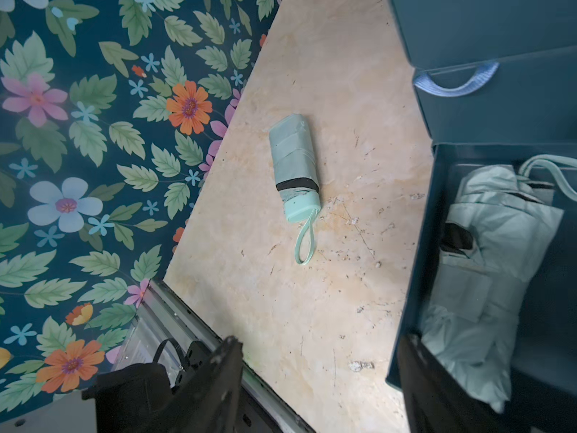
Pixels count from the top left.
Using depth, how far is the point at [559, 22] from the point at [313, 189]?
Approximately 0.256m

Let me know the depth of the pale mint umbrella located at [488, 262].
Approximately 0.158m

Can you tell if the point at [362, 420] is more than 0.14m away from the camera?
Yes

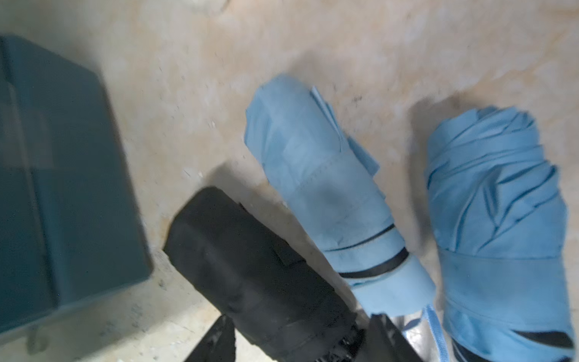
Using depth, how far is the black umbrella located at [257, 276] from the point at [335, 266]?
Approximately 0.051m

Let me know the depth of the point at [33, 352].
Approximately 0.215m

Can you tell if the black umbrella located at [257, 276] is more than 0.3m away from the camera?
No

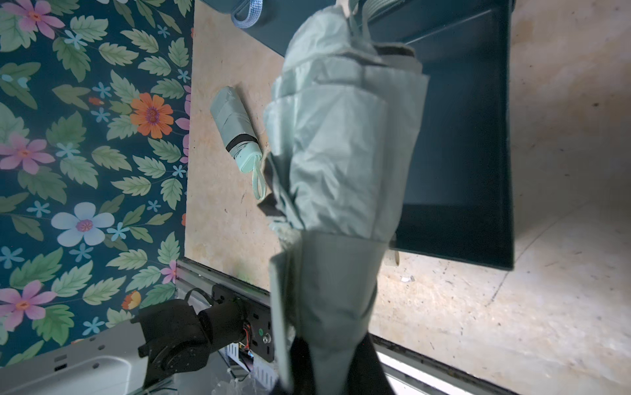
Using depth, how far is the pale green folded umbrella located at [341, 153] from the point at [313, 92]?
Approximately 0.019m

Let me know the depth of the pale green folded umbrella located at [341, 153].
Approximately 0.062m

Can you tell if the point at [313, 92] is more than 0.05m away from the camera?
Yes

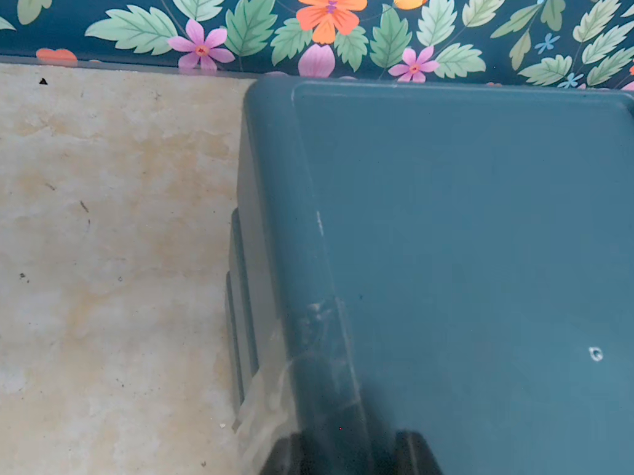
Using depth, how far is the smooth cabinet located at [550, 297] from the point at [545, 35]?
Approximately 0.477m

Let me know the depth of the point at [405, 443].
Approximately 0.089m

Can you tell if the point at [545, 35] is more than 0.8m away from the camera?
No

